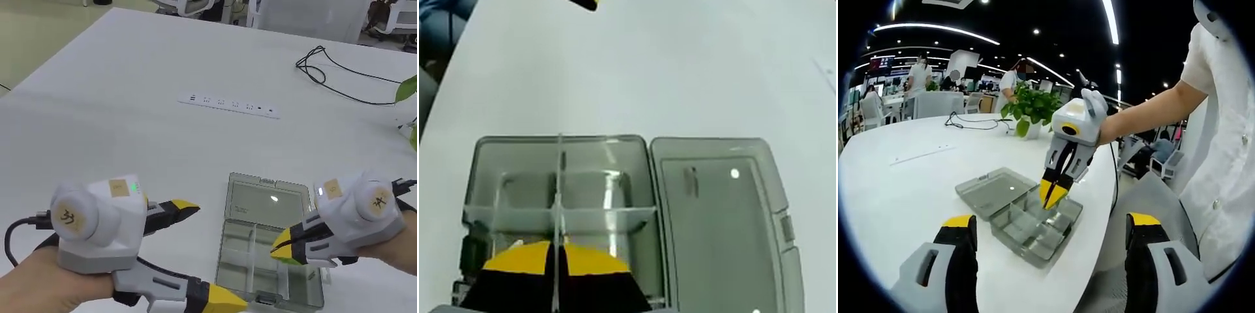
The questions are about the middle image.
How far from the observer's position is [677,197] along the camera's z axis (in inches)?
7.36

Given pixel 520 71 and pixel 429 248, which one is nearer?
pixel 429 248

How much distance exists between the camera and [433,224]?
169mm

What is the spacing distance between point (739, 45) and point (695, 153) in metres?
0.238

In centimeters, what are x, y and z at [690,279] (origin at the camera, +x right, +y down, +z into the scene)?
(4.4, 7.8, 16.0)

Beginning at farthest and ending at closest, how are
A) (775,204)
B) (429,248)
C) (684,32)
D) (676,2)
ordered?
(676,2) > (684,32) > (775,204) > (429,248)

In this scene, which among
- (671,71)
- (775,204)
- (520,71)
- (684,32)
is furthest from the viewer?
(684,32)

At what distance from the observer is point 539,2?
340 millimetres

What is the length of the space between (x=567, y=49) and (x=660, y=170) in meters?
0.188

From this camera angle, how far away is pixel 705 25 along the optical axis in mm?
363

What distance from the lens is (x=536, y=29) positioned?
0.303 m

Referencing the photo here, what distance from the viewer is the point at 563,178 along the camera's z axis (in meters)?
0.207

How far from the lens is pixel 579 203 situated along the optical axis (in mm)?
201

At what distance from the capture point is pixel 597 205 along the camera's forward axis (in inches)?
7.95

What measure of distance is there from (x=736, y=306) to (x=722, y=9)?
0.432m

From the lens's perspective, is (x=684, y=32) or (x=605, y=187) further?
(x=684, y=32)

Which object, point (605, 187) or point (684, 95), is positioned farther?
point (684, 95)

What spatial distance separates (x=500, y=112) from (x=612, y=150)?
121mm

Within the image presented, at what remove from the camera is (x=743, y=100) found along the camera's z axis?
289mm

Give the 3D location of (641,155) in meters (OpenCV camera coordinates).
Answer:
(0.010, 0.000, 0.187)

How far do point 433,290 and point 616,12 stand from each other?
1.271ft

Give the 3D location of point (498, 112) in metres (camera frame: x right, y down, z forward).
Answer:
(-0.121, -0.041, 0.231)

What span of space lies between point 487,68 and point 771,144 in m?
0.320
